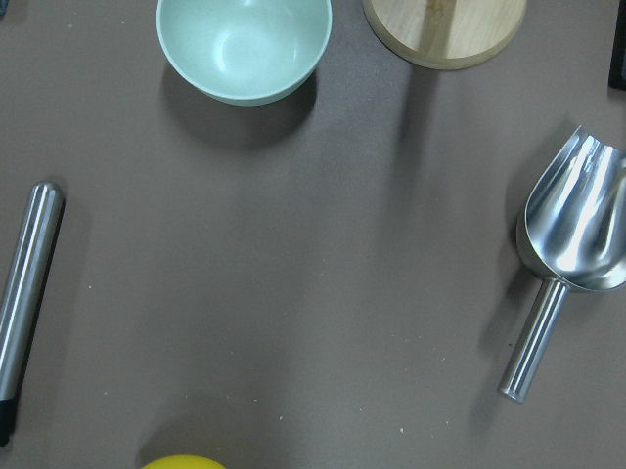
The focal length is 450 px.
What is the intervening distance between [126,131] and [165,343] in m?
0.18

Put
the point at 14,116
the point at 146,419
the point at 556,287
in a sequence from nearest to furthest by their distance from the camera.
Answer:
the point at 556,287
the point at 146,419
the point at 14,116

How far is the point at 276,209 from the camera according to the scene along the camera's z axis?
38.4 cm

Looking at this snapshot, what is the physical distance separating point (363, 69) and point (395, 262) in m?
0.17

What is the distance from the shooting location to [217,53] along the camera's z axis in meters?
0.39

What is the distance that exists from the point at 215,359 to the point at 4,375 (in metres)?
0.16

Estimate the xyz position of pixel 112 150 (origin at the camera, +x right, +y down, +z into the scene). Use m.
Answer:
(-0.172, -0.070, 0.388)

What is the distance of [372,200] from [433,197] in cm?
5.3

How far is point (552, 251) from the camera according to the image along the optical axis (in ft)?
1.18

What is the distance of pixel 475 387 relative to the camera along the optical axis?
0.37 metres

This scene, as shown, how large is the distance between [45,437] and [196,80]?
1.006ft

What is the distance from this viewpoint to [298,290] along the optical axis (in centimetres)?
37.5

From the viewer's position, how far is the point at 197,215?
0.38 metres

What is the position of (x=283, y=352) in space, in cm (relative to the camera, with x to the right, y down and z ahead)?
(-2.5, 9.7, 36.9)

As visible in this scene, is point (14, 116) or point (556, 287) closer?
point (556, 287)

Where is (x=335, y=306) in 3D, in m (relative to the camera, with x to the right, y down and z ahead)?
(0.017, 0.061, 0.374)

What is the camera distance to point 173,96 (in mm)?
395

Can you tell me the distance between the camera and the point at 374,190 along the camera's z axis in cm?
38.8

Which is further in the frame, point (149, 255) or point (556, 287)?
point (149, 255)

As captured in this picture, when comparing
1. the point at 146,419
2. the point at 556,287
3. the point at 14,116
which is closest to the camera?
the point at 556,287

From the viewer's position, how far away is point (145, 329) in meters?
0.37

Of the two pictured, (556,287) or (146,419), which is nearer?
(556,287)

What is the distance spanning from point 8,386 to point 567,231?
45.4 cm
